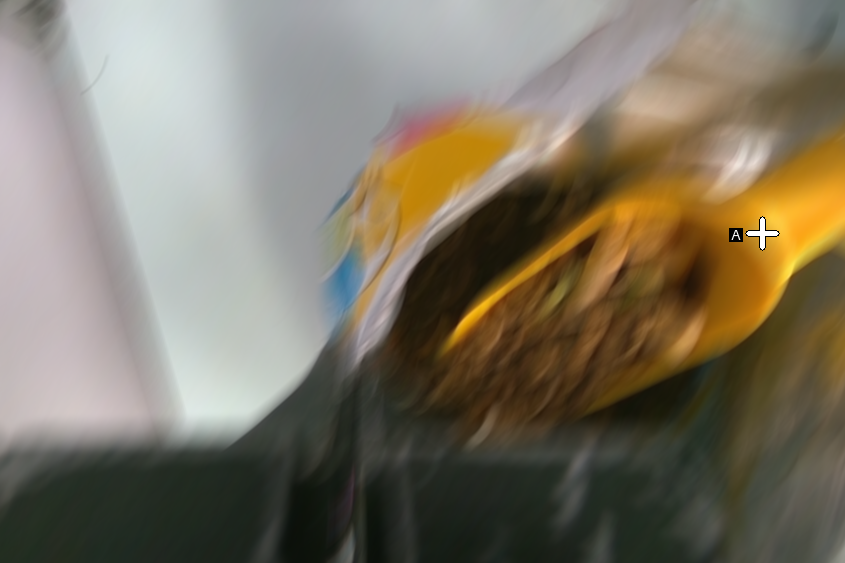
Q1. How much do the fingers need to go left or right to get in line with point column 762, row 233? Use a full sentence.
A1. The lateral offset of point column 762, row 233 from the gripper fingertips is 116 millimetres right.

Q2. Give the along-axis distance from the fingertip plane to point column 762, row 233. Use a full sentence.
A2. Depth-wise, along the approach, point column 762, row 233 lies in front of the fingers by 18 millimetres.

